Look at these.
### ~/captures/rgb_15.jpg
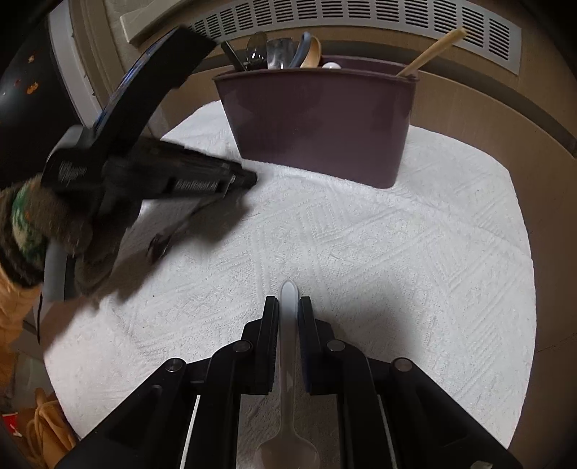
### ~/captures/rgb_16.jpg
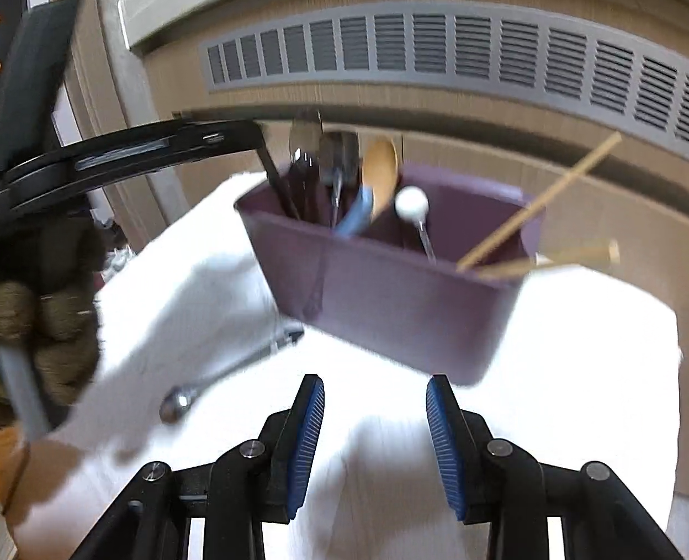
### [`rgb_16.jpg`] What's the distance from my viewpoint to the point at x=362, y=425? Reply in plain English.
That's 7.8 inches.

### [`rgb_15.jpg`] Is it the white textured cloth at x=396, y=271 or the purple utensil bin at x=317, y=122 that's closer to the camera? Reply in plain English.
The white textured cloth is closest.

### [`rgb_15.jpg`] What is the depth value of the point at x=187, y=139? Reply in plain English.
I'd estimate 12.0 inches.

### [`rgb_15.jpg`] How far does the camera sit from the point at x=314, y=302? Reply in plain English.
5.3 inches from the camera.

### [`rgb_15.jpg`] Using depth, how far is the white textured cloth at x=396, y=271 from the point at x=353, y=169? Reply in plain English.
I get 3.7 inches.

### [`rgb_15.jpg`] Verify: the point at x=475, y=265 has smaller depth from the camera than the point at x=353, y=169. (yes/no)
yes

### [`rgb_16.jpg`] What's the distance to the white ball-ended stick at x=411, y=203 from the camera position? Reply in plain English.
8.0 inches or so.

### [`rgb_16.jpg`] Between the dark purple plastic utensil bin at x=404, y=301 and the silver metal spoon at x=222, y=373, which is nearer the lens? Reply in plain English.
The dark purple plastic utensil bin is in front.

